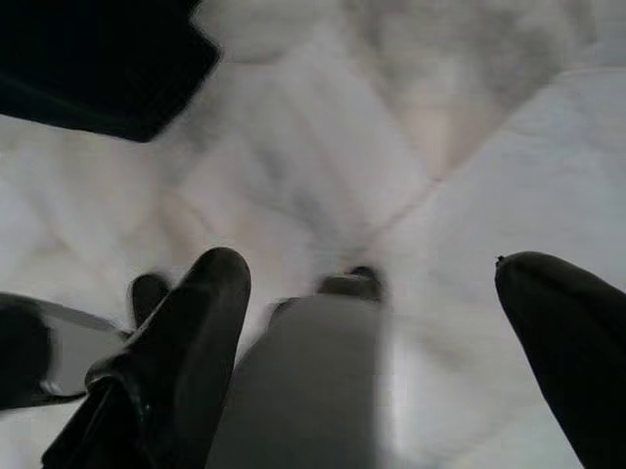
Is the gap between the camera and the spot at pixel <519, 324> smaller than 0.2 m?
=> yes
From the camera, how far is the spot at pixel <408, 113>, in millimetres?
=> 600 mm
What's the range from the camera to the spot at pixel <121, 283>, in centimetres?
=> 66.6 cm
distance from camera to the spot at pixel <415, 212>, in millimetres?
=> 599 mm
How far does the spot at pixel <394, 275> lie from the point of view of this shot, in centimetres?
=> 60.3 cm
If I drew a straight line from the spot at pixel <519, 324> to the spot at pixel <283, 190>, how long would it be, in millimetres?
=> 549 mm
